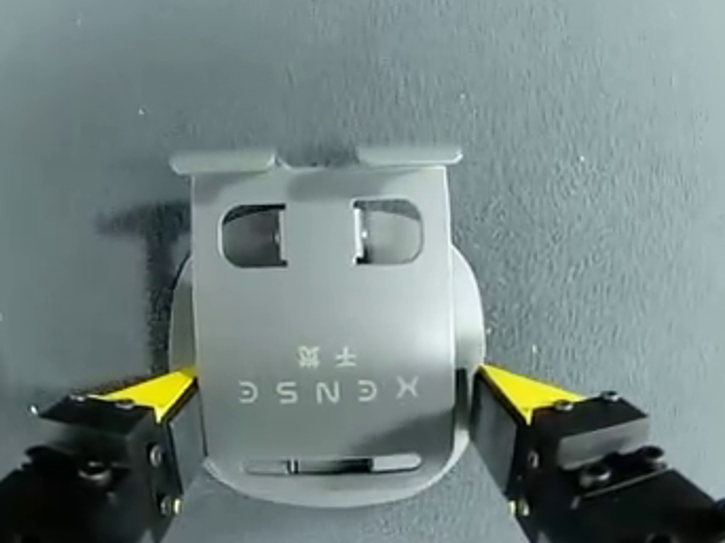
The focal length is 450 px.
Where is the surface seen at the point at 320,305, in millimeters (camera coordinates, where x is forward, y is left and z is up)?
(97, 9, -7)

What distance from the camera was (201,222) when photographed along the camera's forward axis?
9.6 cm

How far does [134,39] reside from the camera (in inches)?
4.33

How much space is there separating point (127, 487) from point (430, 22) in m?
0.136

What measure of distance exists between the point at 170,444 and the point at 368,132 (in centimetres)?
9.0

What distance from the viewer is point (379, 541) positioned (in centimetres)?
11.8

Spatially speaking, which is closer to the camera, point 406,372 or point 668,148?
point 406,372

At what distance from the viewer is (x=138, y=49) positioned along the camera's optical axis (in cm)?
11.0

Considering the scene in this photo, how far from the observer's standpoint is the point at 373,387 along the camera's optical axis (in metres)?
0.098

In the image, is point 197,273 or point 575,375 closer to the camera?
point 197,273

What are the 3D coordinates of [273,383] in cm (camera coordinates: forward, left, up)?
(9.7, 2.0, -2.6)

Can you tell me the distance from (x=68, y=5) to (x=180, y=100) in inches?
2.55

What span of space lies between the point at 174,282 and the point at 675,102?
171 mm

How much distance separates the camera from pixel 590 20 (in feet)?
0.384

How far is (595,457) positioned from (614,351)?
6.4 cm

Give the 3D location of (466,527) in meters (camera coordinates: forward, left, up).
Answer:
(0.120, -0.032, -0.080)

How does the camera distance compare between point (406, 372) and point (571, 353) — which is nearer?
point (406, 372)

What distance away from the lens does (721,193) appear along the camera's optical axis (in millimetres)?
121

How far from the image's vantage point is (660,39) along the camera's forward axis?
11.9 centimetres

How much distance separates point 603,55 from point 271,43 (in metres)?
0.106

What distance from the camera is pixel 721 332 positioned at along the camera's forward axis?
0.403 ft
